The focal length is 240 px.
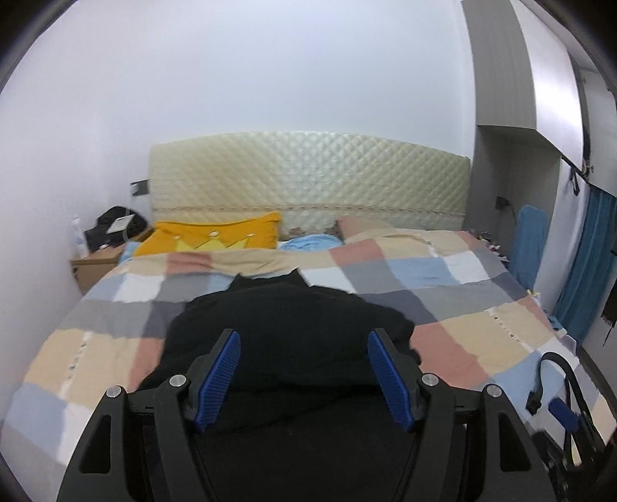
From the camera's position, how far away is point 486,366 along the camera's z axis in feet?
1.370

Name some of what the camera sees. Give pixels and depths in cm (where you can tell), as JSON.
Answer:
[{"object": "large black garment", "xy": [293, 328], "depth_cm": 34.3}, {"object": "quilted headboard", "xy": [309, 182], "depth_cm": 105.1}, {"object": "checked bedspread", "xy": [463, 321], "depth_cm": 58.1}, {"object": "blue cloth", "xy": [312, 243], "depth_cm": 99.5}, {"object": "yellow crown pillow", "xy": [216, 239], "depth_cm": 88.8}, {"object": "nightstand", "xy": [96, 267]}]

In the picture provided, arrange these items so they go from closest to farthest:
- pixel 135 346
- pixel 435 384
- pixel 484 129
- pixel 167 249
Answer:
pixel 435 384 → pixel 135 346 → pixel 167 249 → pixel 484 129

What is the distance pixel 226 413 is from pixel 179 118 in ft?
4.295

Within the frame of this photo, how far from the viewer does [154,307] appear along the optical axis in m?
0.591

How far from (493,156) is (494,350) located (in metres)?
1.251

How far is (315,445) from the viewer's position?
0.267 meters

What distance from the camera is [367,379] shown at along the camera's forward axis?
0.330 metres

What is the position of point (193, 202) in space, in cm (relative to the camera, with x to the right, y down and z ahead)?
(-54.4, -32.7, 104.0)

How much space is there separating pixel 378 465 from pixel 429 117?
148.2 cm

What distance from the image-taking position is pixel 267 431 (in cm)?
28.9

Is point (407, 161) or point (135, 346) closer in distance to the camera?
point (135, 346)

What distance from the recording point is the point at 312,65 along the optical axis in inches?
33.90

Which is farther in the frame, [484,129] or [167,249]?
[484,129]

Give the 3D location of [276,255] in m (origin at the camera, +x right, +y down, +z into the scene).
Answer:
(-0.103, -0.050, 0.850)

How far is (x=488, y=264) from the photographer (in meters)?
0.818

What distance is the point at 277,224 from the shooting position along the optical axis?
3.463 ft

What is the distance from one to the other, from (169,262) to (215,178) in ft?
1.565
